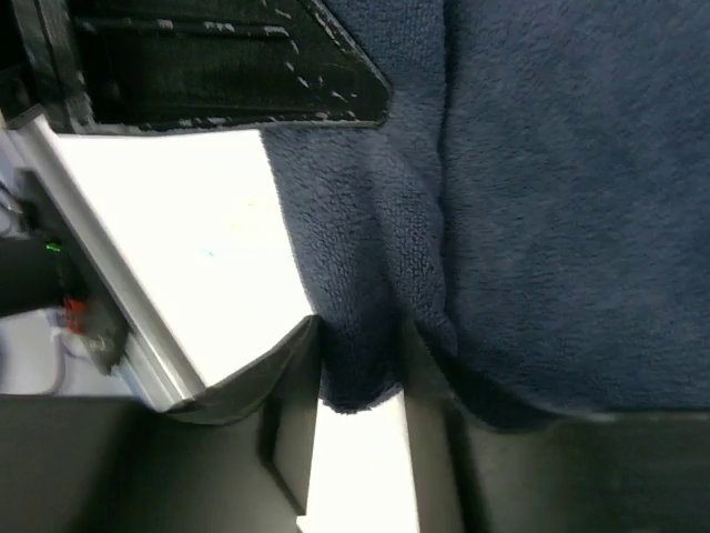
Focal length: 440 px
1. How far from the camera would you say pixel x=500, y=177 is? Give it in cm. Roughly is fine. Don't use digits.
Thirteen centimetres
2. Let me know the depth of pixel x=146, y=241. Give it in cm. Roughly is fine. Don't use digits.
Twenty-nine centimetres
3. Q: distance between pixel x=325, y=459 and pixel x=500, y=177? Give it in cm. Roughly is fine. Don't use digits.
Seventeen centimetres
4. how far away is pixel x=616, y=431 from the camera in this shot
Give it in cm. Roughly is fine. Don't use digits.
Four centimetres
